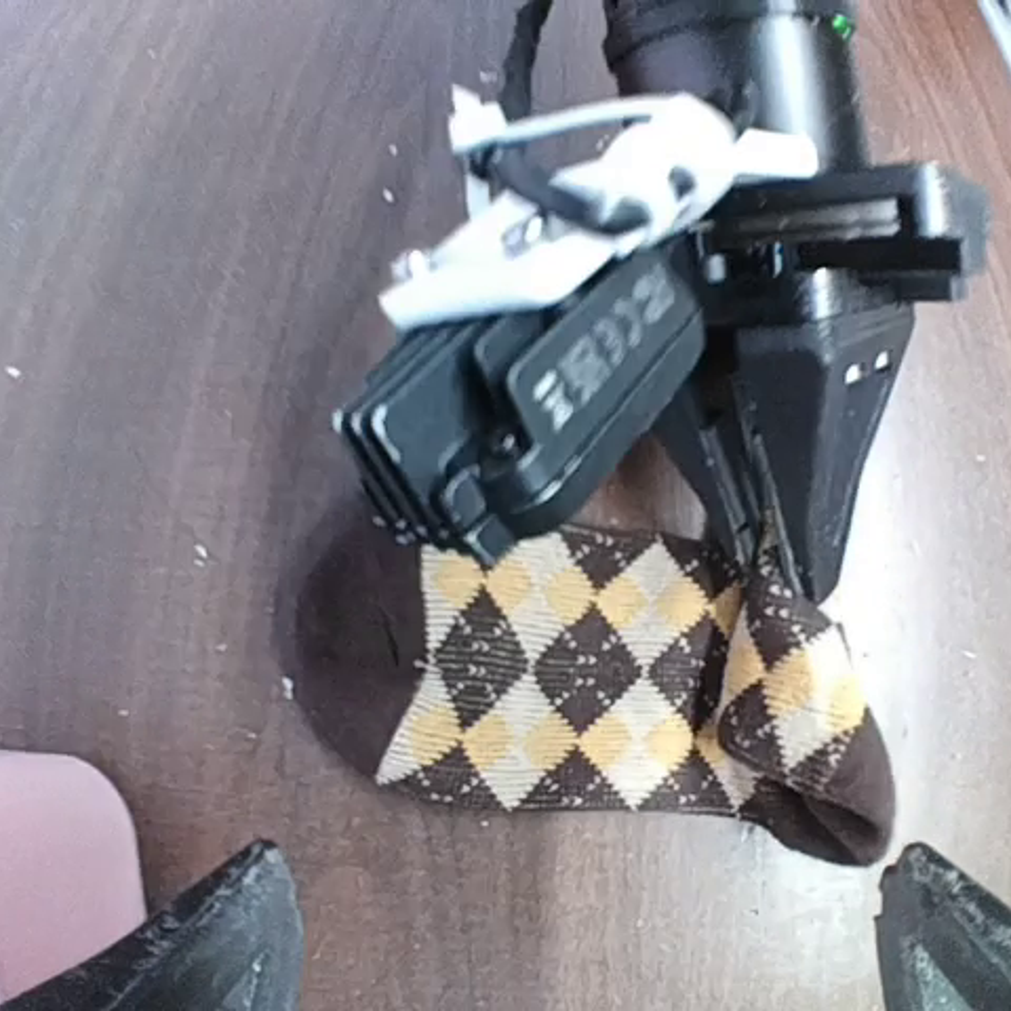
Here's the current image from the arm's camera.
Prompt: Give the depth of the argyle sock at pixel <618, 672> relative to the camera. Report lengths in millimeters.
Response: 182

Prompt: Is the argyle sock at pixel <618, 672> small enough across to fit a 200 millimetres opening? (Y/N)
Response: Y

